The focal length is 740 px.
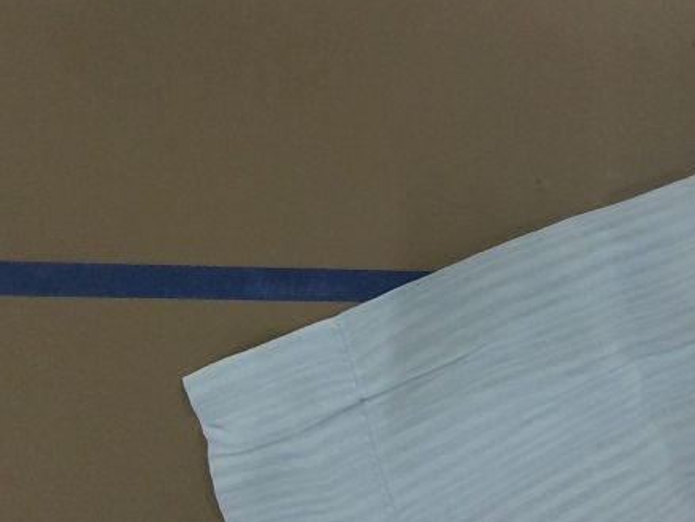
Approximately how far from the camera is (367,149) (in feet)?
0.736

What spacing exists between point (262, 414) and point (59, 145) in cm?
9.8

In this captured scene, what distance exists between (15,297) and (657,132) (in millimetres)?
201

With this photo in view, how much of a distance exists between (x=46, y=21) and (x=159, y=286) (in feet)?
0.276

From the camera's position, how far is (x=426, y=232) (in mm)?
225

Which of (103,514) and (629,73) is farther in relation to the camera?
(629,73)

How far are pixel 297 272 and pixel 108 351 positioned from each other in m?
0.059

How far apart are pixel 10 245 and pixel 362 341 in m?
0.106

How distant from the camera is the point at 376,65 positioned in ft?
0.741

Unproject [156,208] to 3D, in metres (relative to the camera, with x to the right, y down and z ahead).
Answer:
(-0.056, -0.015, 0.218)

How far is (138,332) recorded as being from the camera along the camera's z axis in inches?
8.48

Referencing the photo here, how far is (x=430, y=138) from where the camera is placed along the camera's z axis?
0.226 meters

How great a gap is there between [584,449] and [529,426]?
1.9 cm

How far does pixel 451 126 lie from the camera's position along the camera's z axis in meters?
0.227

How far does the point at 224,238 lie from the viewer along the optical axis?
0.219 m

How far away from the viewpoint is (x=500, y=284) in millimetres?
225

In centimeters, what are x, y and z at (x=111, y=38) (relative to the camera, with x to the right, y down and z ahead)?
(-6.9, -6.5, 21.9)

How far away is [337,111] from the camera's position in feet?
0.735

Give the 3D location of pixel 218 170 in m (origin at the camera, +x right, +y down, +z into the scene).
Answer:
(-0.038, -0.027, 0.220)
